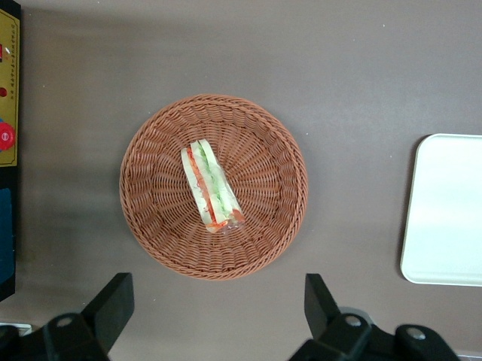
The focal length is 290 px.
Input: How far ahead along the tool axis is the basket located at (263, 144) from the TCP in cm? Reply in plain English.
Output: That'd be 33 centimetres.
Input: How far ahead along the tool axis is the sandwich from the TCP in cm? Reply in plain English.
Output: That'd be 25 centimetres.
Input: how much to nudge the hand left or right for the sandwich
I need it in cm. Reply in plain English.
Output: 3 centimetres to the left to line up with the sandwich.
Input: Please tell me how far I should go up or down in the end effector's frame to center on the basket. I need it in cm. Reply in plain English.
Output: Around 6 centimetres up, I think.
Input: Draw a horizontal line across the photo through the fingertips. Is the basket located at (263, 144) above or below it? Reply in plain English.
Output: The basket located at (263, 144) appears above the fingertips in the photo.
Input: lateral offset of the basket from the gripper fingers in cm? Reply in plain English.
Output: 5 centimetres to the right, more or less.
